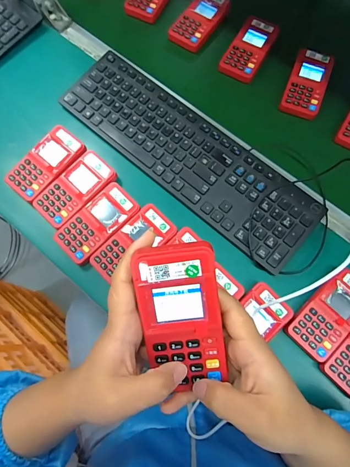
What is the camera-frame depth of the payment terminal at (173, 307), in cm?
24.8
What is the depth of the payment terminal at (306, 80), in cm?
54.3
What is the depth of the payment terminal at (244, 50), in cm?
56.9
